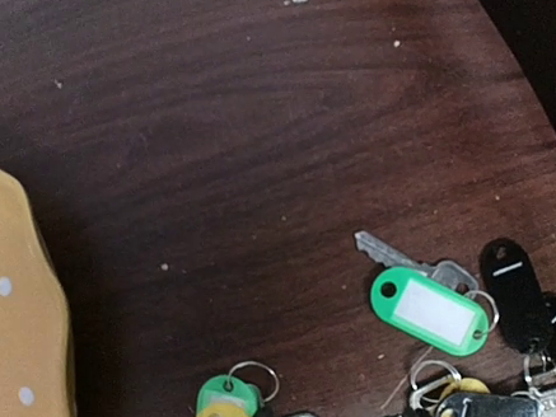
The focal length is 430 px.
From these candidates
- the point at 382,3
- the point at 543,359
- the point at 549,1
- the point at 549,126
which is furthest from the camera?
the point at 382,3

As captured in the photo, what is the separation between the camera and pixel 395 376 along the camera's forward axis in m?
0.15

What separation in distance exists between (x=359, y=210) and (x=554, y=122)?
3.45 inches

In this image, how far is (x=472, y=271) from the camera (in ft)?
0.51

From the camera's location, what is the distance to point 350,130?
0.18 metres

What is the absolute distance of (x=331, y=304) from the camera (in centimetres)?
15.7

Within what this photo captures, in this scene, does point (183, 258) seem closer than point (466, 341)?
No

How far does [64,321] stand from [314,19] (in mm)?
170

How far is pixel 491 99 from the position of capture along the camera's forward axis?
177 millimetres

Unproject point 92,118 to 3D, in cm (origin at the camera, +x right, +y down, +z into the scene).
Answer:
(-8.7, -4.1, 18.5)

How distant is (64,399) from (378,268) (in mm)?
127

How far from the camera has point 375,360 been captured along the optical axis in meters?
0.15

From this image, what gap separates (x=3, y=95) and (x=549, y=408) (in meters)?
0.30

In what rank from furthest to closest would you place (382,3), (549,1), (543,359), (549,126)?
(382,3)
(549,126)
(543,359)
(549,1)

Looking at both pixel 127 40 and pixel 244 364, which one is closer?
pixel 244 364

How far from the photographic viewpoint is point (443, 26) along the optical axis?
0.19m

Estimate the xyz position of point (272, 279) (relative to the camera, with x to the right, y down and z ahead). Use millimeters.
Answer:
(-2, 27, 161)

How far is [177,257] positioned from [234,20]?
0.12 m

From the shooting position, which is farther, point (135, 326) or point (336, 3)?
point (336, 3)

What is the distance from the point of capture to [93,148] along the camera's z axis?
0.593 ft

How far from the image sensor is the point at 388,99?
17.9 cm

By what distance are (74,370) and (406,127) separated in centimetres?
16.9

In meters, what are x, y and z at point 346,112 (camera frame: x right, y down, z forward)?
(0.029, -0.041, 0.178)
